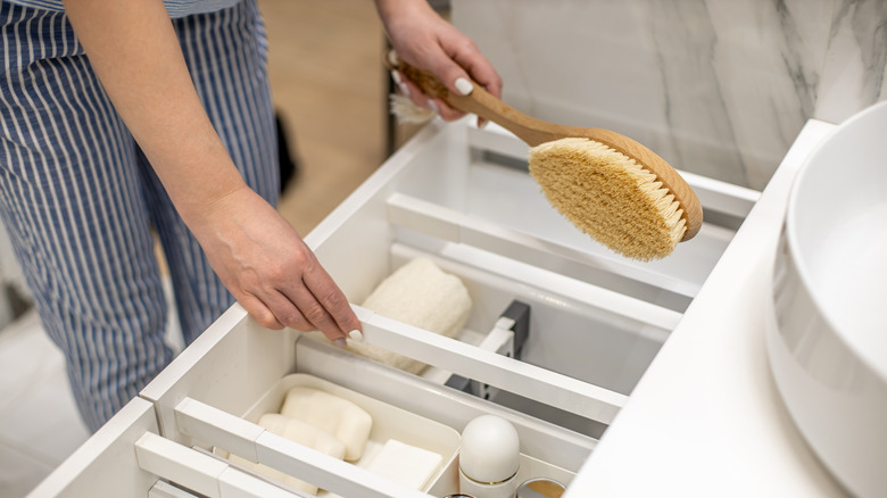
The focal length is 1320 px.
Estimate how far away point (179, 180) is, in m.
1.178
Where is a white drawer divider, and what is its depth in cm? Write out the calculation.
Position in the image: (514, 242)
Edges: (387, 208), (696, 290)
Size in pixels = √((696 − 387)² + (290 − 208)²) = 320 px
Physical size ≈ 33.7 cm
Distance from the camera = focal length × physical size ÷ size in pixels = 1320 × 33.7 ÷ 320 = 139.0 cm
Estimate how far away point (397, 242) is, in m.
1.483
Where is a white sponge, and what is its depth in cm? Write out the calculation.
Position in the image: (417, 307)
Edges: (359, 354), (455, 275)
Size in pixels = √((455 − 359)² + (354 − 275)²) = 124 px
Physical size ≈ 13.1 cm
Distance from the camera = focal length × physical size ÷ size in pixels = 1320 × 13.1 ÷ 124 = 139.5 cm
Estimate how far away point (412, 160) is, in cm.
146.8
